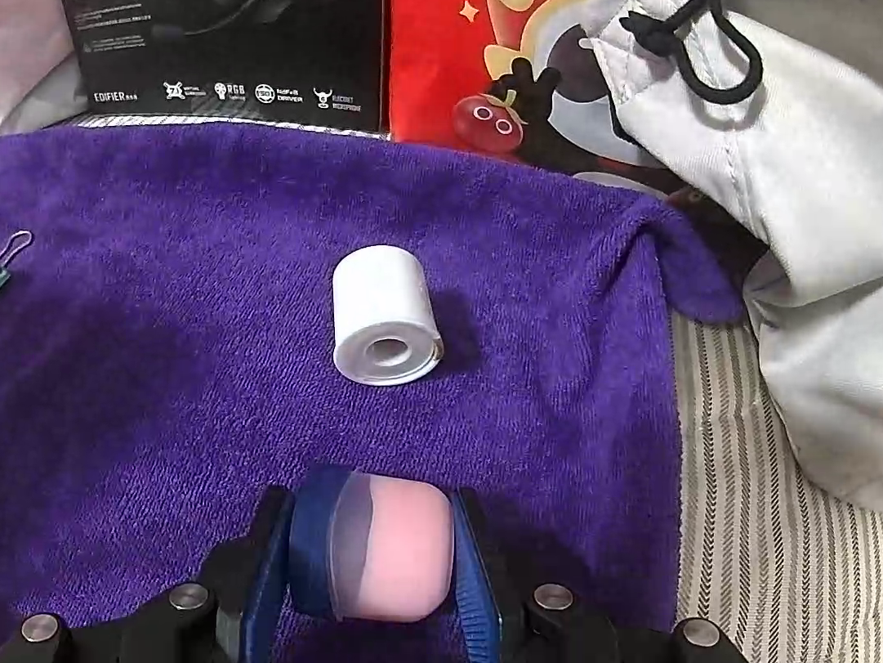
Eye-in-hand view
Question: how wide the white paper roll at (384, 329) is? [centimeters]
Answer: 2.7 cm

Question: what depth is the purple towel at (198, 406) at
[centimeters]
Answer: 14.3 cm

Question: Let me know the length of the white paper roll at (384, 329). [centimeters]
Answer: 4.0 cm

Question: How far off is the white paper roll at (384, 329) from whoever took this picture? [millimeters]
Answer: 127 mm

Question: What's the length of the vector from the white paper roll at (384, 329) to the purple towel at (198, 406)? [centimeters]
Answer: 6.0 cm

